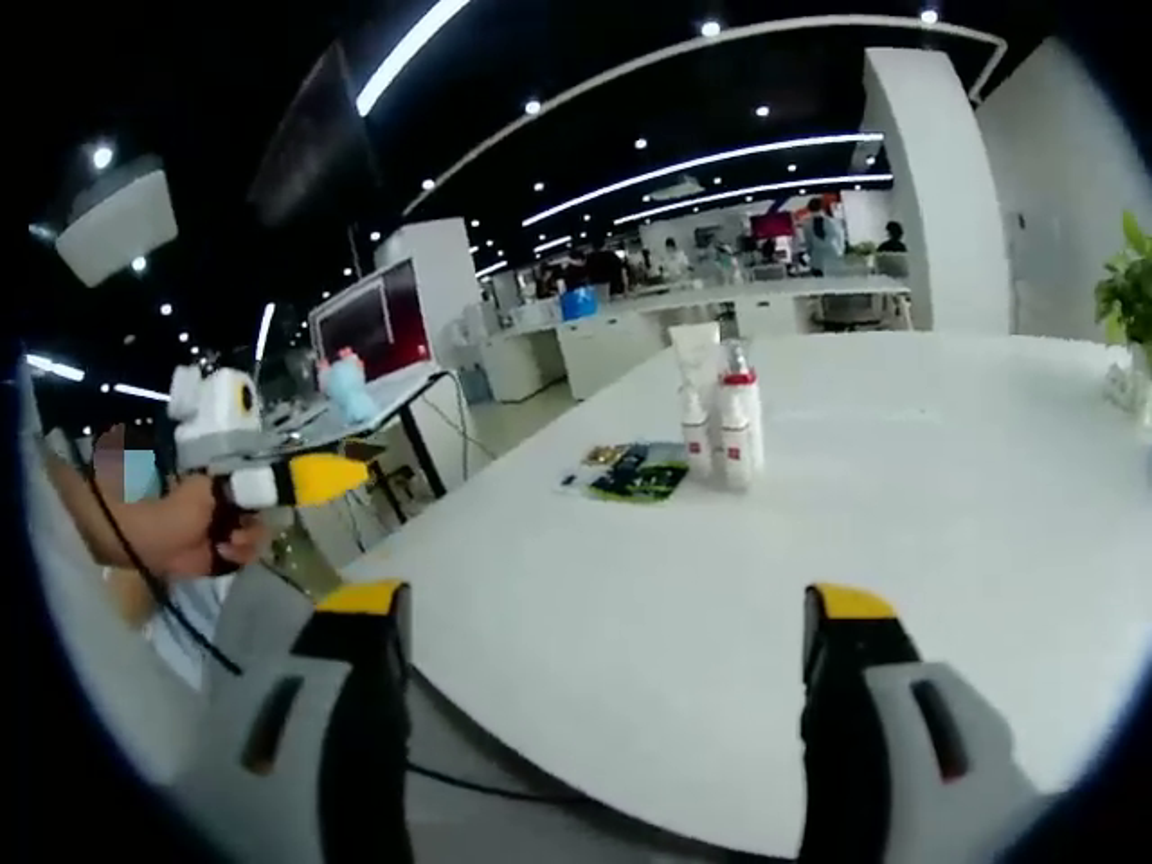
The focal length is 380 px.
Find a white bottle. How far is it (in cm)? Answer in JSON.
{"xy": [693, 418], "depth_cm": 41.8}
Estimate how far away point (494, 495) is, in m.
0.550
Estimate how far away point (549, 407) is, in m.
3.440
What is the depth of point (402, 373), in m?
0.663
